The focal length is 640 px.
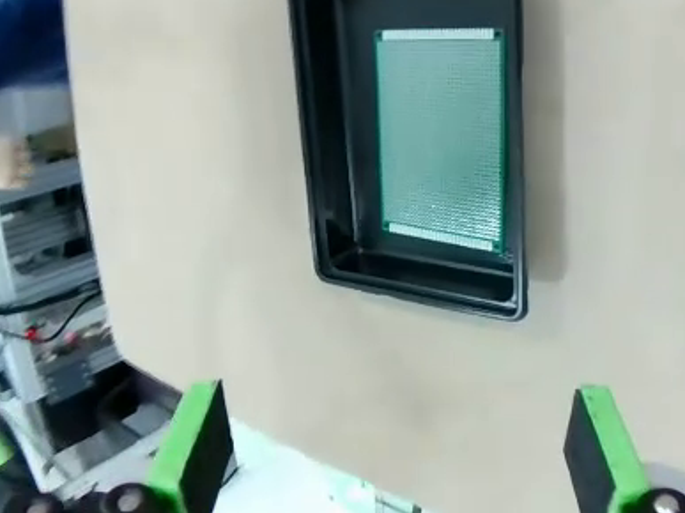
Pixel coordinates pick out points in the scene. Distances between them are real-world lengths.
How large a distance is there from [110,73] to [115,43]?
0.099 feet

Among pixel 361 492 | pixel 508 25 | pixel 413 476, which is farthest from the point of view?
pixel 361 492

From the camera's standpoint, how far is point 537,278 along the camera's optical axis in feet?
1.08

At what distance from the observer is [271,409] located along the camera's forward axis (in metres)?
0.53

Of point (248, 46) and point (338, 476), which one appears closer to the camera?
point (248, 46)

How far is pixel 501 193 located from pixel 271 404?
0.958 ft

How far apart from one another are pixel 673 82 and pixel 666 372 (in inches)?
5.81

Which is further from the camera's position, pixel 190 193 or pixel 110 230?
pixel 110 230

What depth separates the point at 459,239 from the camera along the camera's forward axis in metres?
0.35

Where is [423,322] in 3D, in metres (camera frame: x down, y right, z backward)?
(0.041, 0.050, -0.390)

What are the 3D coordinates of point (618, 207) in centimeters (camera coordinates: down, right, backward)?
(-2.3, 13.4, -28.8)

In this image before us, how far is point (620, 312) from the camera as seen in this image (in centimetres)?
30.4

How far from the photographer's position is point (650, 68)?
0.841ft

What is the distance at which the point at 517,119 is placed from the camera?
0.28 meters

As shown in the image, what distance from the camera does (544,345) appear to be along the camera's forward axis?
0.34m

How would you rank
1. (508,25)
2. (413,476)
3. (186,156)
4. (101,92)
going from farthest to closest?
(101,92), (186,156), (413,476), (508,25)

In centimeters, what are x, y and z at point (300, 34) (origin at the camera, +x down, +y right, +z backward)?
(-12.4, -2.5, -34.2)

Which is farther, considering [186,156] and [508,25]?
[186,156]

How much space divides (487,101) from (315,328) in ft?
0.70

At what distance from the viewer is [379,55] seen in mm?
346

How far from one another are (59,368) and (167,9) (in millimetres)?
1393

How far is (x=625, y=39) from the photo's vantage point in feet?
0.85

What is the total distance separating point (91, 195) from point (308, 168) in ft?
1.15
